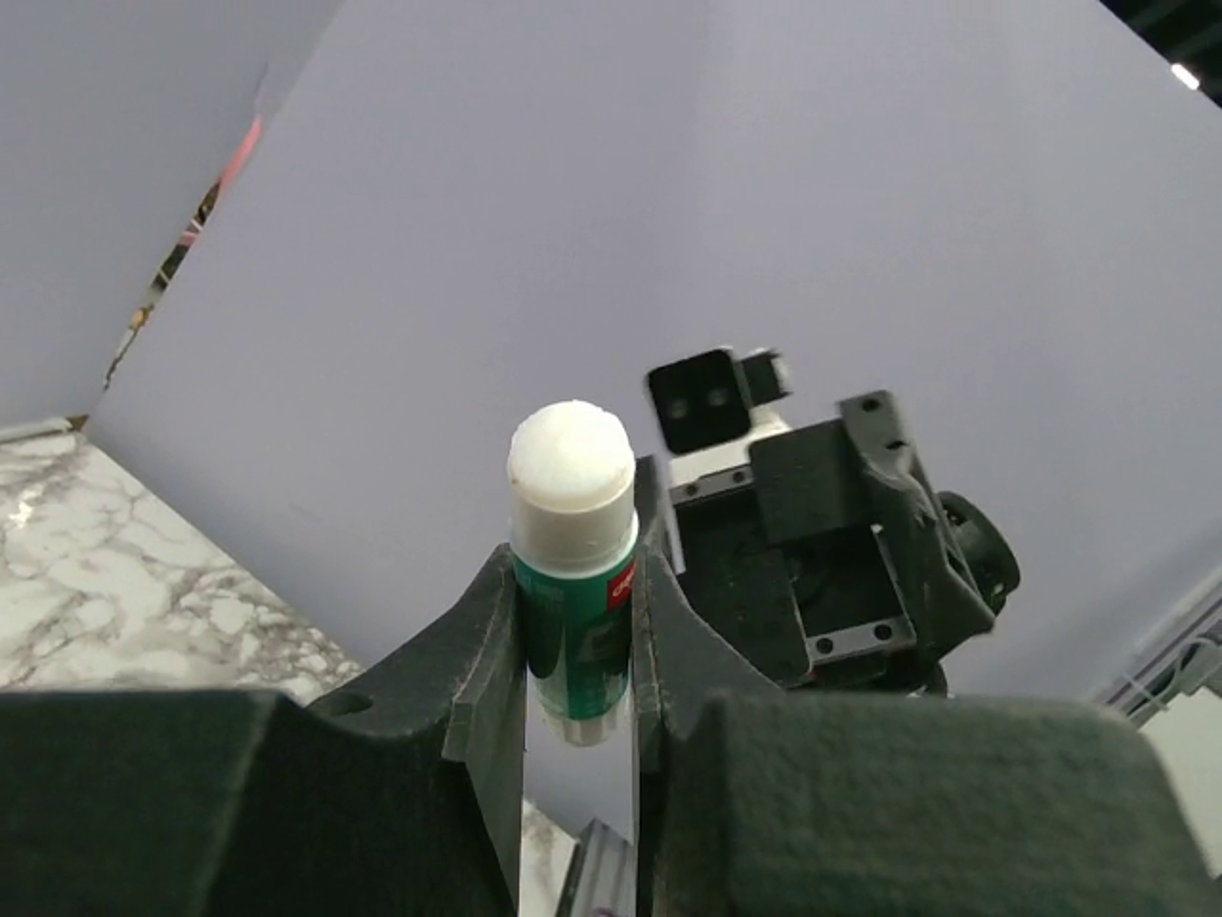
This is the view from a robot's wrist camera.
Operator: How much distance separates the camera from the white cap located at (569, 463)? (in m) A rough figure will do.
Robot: 0.10 metres
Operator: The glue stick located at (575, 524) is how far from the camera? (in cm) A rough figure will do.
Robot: 10 centimetres
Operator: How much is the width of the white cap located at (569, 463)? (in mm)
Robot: 17 millimetres
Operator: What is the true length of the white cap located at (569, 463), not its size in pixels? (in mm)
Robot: 25 millimetres
